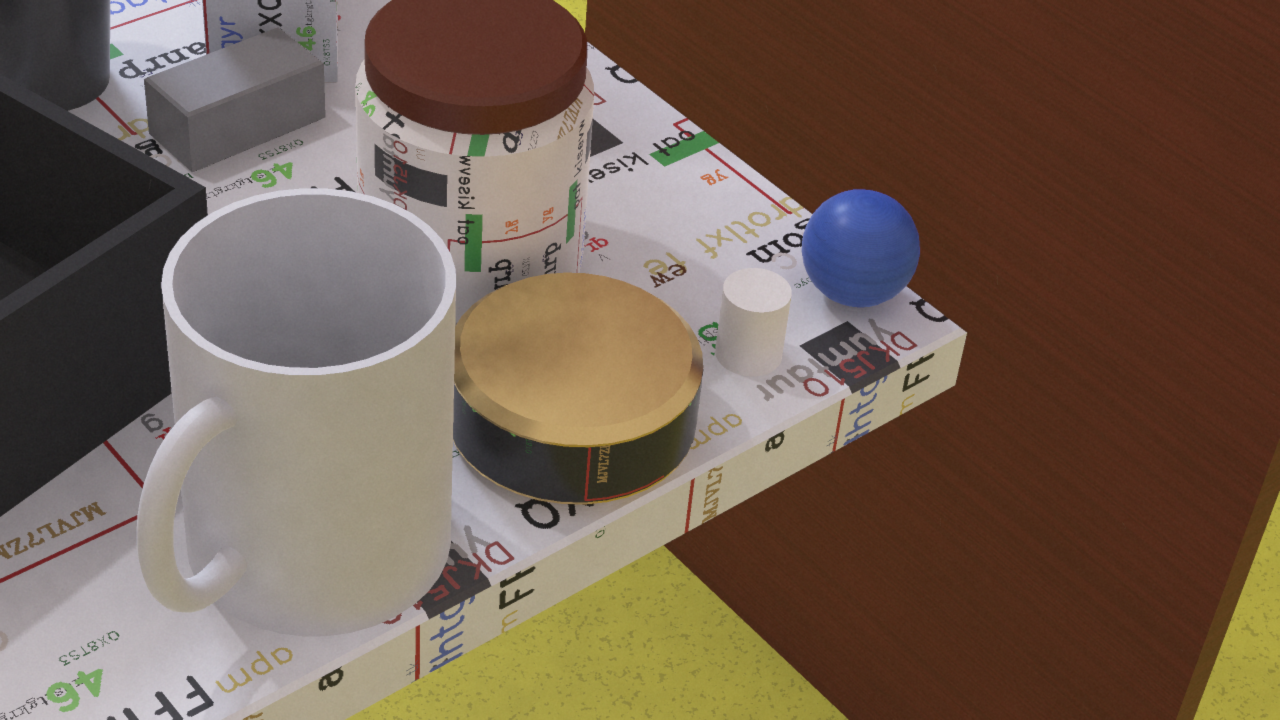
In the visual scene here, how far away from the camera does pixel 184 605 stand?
2.070 ft

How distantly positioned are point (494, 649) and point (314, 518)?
0.848 m

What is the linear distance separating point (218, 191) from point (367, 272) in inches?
6.91

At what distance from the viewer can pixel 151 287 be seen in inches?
27.96

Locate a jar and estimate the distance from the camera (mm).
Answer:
(480, 132), 724 mm

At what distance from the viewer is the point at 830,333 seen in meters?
0.794

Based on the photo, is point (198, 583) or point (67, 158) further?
point (67, 158)

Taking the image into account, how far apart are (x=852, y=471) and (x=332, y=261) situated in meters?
0.703

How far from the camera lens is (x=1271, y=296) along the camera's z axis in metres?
1.013

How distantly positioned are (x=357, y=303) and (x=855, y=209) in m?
0.194

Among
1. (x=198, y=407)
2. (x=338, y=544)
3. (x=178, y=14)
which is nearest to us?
(x=198, y=407)

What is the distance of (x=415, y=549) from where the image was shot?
66.7cm

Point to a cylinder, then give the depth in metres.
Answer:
(753, 321), 0.757 metres

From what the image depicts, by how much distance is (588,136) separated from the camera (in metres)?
0.759

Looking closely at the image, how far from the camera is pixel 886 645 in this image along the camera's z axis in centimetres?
137.9

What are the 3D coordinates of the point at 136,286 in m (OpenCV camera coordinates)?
(-0.161, -0.024, 0.703)

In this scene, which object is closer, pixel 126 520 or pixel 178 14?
pixel 126 520

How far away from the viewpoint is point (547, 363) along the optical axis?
0.719 m

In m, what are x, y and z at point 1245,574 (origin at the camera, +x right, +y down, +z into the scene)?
(0.310, 0.110, 1.123)
